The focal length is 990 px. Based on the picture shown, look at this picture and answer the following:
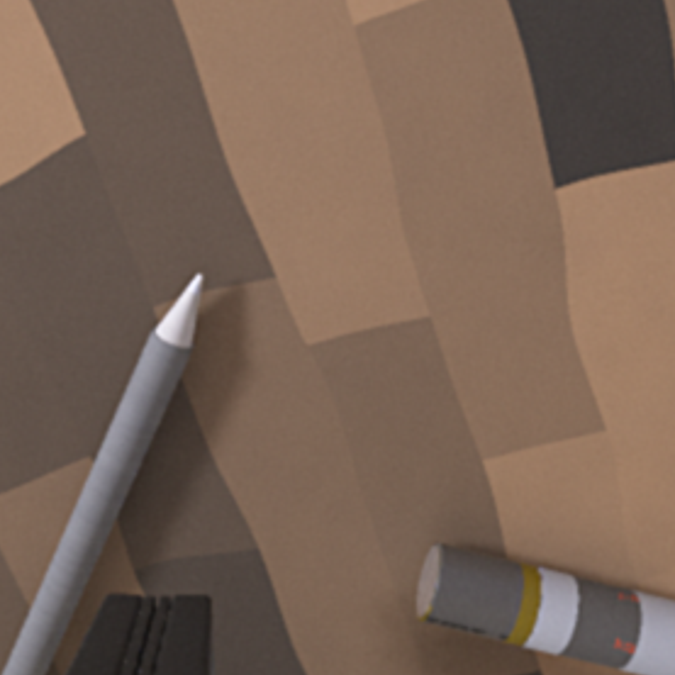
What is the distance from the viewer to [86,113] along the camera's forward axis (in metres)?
0.157

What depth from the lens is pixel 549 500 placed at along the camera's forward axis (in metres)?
0.178

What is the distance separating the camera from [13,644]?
0.618 feet

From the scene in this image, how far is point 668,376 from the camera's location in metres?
0.170

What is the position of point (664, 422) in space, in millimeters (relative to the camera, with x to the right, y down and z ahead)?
(58, 15, 173)

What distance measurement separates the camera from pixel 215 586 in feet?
0.604

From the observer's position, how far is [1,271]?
165 millimetres

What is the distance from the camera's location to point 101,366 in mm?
170

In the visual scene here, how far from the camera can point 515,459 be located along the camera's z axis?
6.91 inches
